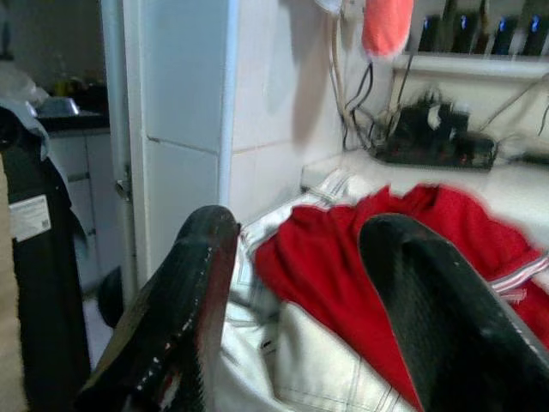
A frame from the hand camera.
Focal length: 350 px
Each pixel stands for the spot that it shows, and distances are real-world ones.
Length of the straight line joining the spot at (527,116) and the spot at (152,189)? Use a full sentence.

The actual distance between the spot at (527,116) and the spot at (152,189) is close to 87.7 cm.

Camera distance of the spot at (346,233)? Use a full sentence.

The spot at (346,233) has a depth from the camera of 32.0 cm.

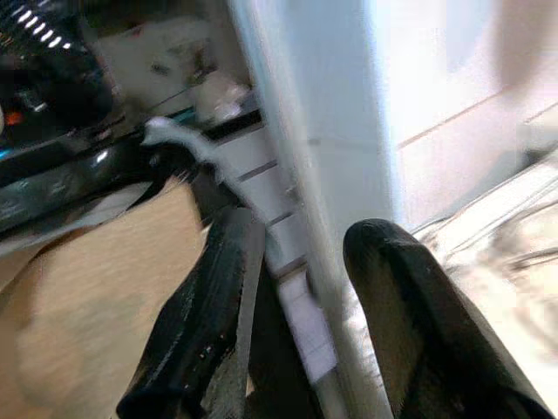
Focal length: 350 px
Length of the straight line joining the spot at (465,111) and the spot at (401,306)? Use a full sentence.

The actual distance between the spot at (465,111) and the spot at (401,306) is close to 35.6 cm.

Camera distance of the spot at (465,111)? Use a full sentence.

The spot at (465,111) has a depth from the camera of 35.7 cm.

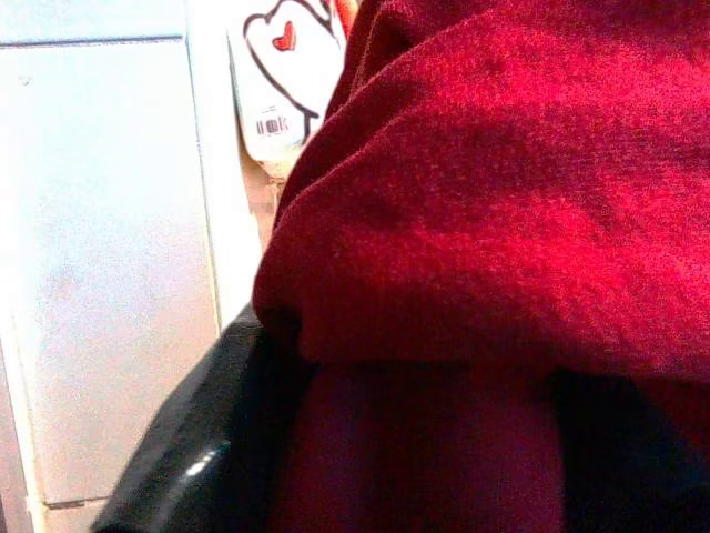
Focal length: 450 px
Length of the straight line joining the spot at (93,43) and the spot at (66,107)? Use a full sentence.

The actual distance between the spot at (93,43) and the spot at (66,107) is close to 4.1 cm.

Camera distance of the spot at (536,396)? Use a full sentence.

The spot at (536,396) has a depth from the camera of 6.2 cm.

